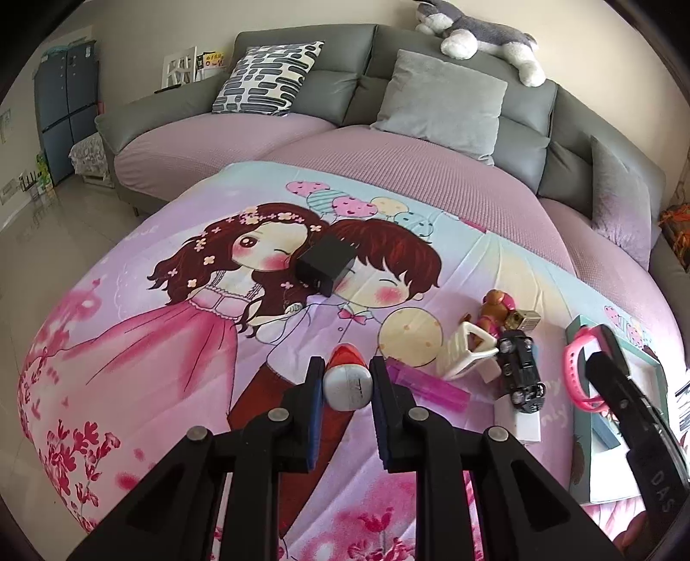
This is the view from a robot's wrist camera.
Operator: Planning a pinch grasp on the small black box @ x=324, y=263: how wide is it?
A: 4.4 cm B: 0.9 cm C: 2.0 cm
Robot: A: 4.4 cm
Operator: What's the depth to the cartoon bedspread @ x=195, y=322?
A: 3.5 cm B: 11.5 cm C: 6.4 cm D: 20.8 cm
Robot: D: 20.8 cm
